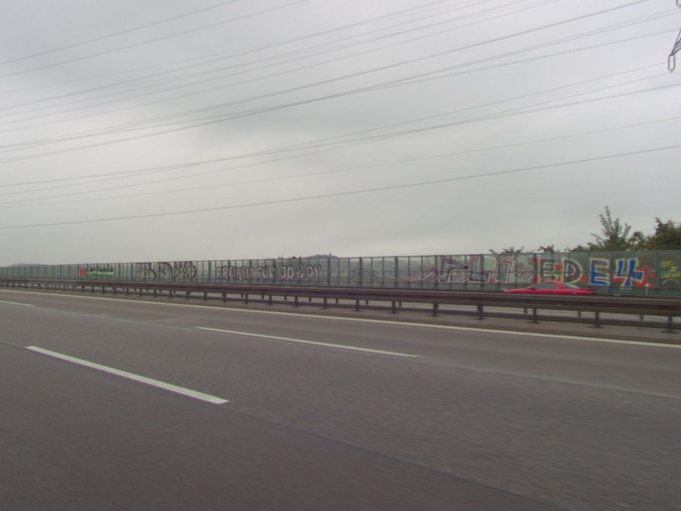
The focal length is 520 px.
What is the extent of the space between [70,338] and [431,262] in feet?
94.6

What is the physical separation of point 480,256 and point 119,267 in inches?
2027

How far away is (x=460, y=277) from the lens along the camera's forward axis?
1398 inches

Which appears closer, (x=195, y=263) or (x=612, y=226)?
(x=612, y=226)

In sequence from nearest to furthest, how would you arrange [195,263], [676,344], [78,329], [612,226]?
[676,344]
[78,329]
[612,226]
[195,263]

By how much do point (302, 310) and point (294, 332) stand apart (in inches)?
189

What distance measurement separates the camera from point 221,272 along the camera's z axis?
53563 millimetres

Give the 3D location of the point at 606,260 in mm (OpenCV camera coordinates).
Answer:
(14818, 278, 29764)

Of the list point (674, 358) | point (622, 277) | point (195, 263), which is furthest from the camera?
point (195, 263)

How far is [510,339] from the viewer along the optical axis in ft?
33.1

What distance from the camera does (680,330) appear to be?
10596mm

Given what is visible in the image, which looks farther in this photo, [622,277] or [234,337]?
[622,277]

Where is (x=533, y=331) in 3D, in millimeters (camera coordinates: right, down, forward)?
(4117, 1577, 11339)

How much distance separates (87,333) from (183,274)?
47.9m

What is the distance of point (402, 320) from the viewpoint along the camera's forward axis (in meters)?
13.5

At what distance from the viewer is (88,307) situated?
19.3 meters

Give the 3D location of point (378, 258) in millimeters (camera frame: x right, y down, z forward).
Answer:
(2882, 219, 40166)

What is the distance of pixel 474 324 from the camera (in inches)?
481

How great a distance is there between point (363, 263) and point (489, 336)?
30771 millimetres

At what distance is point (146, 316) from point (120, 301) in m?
8.10

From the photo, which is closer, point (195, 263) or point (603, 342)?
point (603, 342)

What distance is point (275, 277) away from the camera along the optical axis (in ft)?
158

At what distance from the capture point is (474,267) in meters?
35.0
